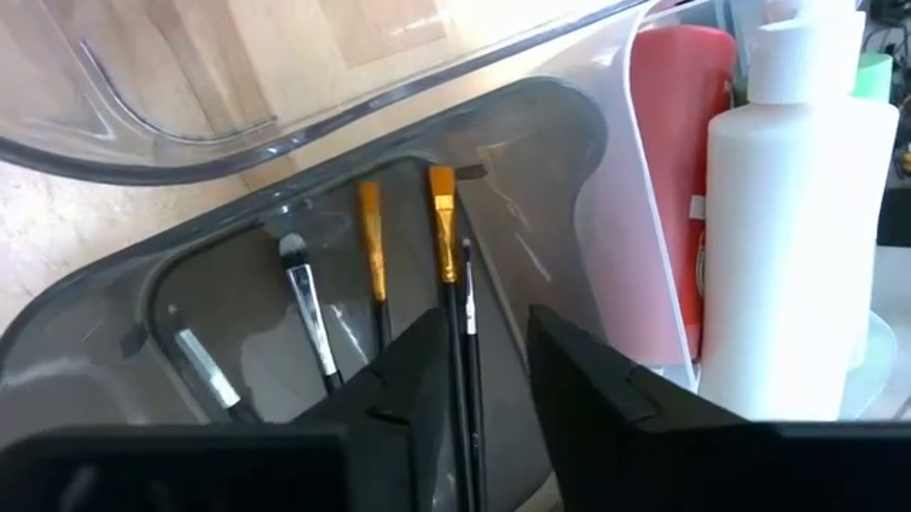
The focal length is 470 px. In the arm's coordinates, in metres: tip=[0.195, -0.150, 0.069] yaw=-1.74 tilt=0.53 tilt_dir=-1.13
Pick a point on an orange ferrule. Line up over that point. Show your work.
Orange ferrule: pixel (444, 214)
Going straight down, the gripper lands at: (389, 288)
Gap right in the picture: about 0.022 m
Gap up in the picture: about 0.030 m
Picture right, in the arm's axes = (cos(yaw), sin(yaw)) = (cos(-1.74), sin(-1.74)) = (-0.168, -0.986)
Picture up, in the arm's axes = (-sin(yaw), cos(yaw)) = (0.986, -0.168)
Move = gap right * picture right + gap up * picture up = 0.022 * (-0.168, -0.986) + 0.030 * (0.986, -0.168) = (0.026, -0.027) m
Target = tip + move = (0.195, -0.150) + (0.026, -0.027) = (0.221, -0.177) m
Distance to move = sqrt(0.026^2 + (-0.027)^2) = 0.037 m
Lined up already (within 0.02 m)? 0.037 >= 0.02, so no
